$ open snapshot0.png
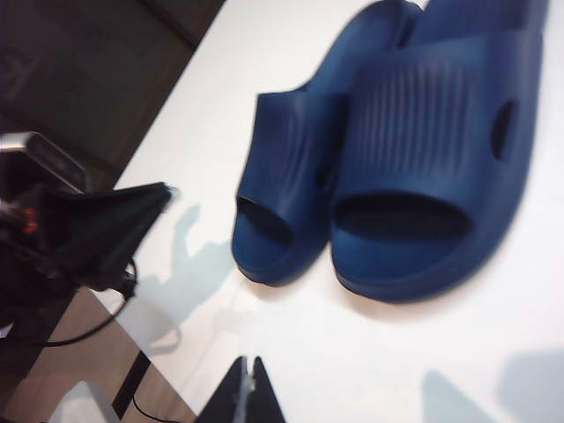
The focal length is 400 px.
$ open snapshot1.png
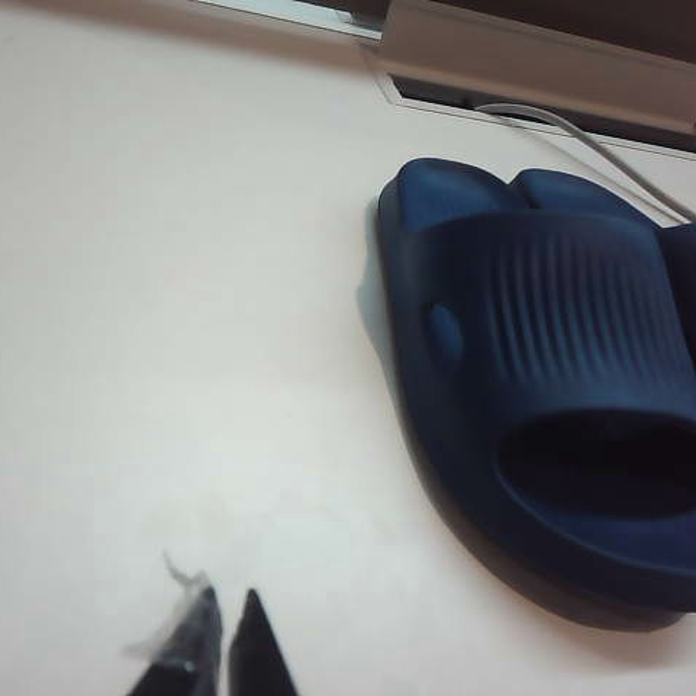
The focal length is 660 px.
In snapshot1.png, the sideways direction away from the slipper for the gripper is left.
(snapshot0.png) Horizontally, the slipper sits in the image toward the right.
